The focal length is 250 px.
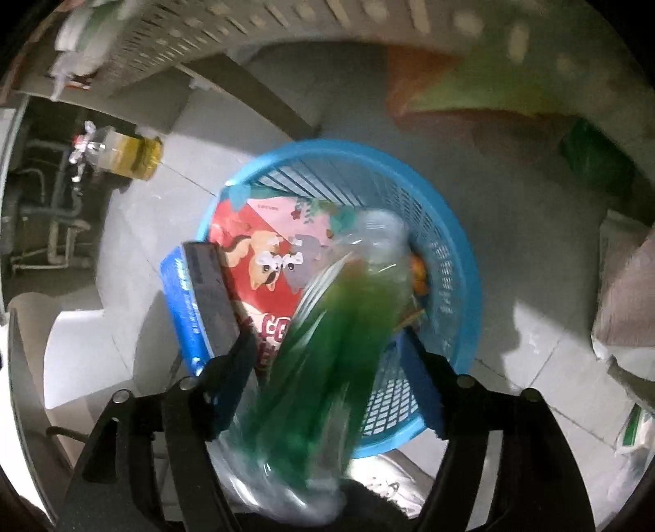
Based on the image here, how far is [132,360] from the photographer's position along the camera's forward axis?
2.534ft

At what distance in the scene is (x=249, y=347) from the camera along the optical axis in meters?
0.108

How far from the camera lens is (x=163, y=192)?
651 millimetres

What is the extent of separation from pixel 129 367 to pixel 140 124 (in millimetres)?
968

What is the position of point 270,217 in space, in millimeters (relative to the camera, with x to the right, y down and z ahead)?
(-40, -38, 178)

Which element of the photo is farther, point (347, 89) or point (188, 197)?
point (188, 197)

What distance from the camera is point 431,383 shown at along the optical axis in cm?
7.7

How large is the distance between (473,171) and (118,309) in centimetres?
128.7

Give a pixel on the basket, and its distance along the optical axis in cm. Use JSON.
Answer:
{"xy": [463, 262], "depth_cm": 12.3}

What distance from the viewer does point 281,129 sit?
35.9 cm

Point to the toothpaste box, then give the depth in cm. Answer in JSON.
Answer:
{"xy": [184, 303], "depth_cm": 16.0}

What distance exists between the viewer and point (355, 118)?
0.374m

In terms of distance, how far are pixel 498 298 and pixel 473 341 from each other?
213mm

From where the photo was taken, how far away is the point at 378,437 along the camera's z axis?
0.154m

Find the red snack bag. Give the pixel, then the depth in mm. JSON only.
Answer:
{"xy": [262, 262], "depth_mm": 178}

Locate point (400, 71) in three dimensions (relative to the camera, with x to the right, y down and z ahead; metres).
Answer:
(0.086, -0.231, 0.215)

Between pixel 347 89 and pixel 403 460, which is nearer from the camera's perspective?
pixel 403 460

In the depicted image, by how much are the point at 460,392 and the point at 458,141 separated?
36.0cm

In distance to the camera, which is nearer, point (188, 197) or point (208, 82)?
point (208, 82)

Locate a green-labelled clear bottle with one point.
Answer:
(340, 327)

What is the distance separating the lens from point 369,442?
15.5cm
